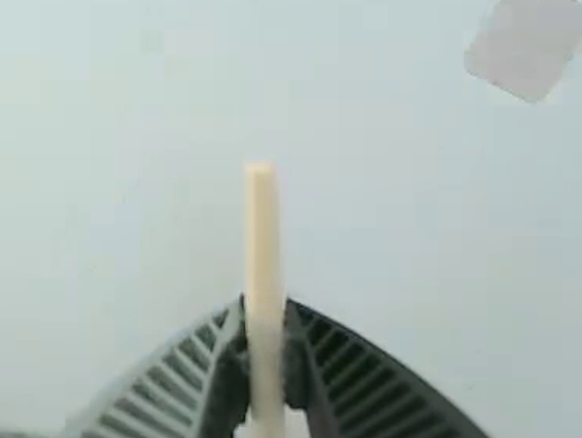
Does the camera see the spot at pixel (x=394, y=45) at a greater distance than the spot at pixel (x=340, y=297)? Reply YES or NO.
NO
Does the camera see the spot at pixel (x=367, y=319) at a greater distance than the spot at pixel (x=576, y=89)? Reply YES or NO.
YES
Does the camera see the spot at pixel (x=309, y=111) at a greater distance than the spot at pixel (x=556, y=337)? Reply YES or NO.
NO
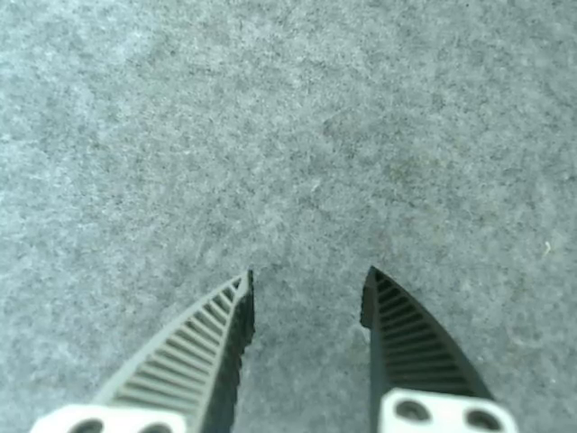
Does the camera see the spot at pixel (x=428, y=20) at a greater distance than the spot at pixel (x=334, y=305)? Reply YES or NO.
YES
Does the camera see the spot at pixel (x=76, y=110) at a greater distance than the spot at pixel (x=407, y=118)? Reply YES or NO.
NO
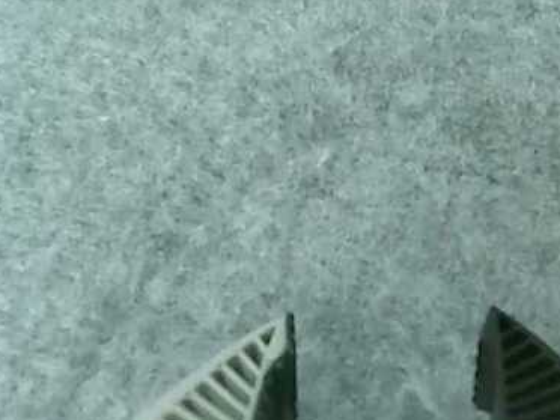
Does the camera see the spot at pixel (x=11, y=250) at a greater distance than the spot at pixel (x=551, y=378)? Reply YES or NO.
YES
